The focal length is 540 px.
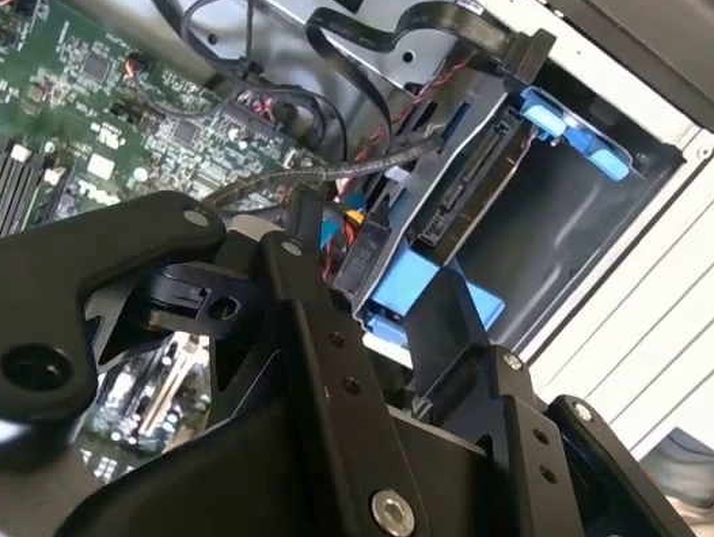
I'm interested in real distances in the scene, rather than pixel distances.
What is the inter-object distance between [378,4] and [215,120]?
0.441ft

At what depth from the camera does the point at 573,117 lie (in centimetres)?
20.0

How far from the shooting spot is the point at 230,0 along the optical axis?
1.008ft

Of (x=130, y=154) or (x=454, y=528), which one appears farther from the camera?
(x=130, y=154)

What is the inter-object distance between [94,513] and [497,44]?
0.140 meters

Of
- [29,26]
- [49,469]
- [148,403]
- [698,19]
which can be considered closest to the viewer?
[49,469]

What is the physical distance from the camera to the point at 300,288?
0.343 feet

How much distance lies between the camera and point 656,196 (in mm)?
199

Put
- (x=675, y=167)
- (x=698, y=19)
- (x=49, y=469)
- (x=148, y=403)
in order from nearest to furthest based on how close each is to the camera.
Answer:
(x=49, y=469)
(x=698, y=19)
(x=675, y=167)
(x=148, y=403)

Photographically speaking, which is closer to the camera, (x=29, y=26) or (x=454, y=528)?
(x=454, y=528)

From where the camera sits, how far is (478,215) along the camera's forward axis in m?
0.217

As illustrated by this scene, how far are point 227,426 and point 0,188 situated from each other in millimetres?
322

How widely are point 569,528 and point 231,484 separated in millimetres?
49

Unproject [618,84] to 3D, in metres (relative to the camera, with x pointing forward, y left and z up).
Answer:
(0.180, -0.088, 0.062)

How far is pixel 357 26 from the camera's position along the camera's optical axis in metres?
0.190

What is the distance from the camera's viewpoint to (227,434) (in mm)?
73

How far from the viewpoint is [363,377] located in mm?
86

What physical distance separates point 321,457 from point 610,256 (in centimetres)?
17.6

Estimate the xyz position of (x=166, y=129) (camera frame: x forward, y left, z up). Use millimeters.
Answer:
(325, 115, 84)

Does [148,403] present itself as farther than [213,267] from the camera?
Yes

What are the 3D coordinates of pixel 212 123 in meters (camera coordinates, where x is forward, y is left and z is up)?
(0.324, 0.087, 0.088)

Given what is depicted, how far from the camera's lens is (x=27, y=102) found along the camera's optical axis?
0.315 metres

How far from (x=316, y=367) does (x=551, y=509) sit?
0.133 ft
